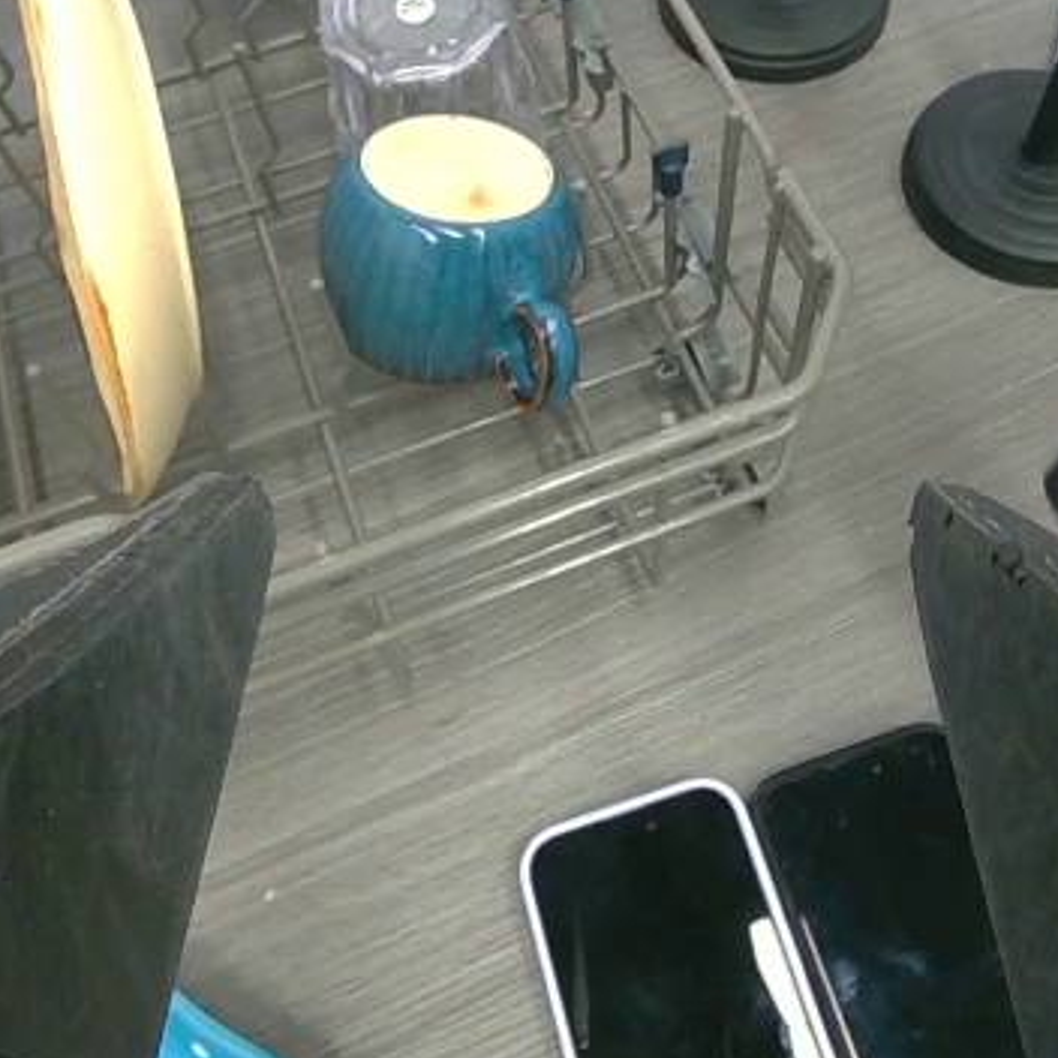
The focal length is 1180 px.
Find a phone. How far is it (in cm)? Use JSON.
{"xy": [668, 960], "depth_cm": 35.5}
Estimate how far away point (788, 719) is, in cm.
40.2
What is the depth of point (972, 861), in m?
0.368
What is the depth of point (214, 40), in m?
0.555
